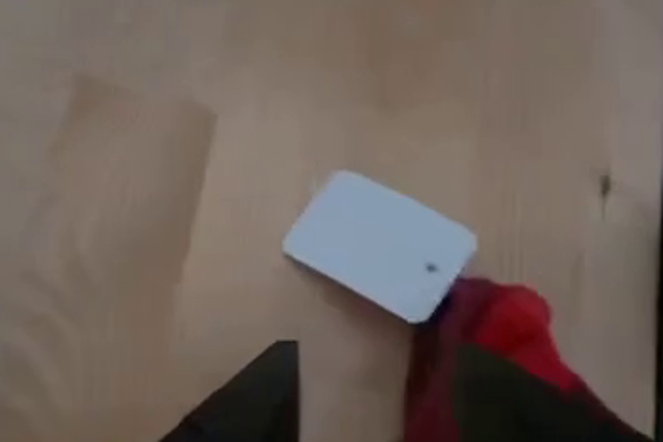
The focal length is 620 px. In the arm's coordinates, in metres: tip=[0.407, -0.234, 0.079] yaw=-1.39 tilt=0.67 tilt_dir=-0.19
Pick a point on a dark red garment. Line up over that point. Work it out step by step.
Dark red garment: at (496, 317)
Where the gripper would land: (286, 398)
Gap right in the image ~ 0.053 m
Gap up in the image ~ 0.021 m
Image right, in the arm's axes = (cos(yaw), sin(yaw)) = (cos(-1.39), sin(-1.39)) = (0.180, -0.984)
Image up, in the arm's axes = (-sin(yaw), cos(yaw)) = (0.984, 0.180)
Move = gap right * image right + gap up * image up = 0.053 * (0.180, -0.984) + 0.021 * (0.984, 0.180) = (0.030, -0.048) m
New position = tip + move = (0.407, -0.234) + (0.030, -0.048) = (0.437, -0.282) m
Length of the move = sqrt(0.030**2 + (-0.048)**2) = 0.057 m
Already lined up (within 0.02 m)? 0.057 >= 0.02, so no
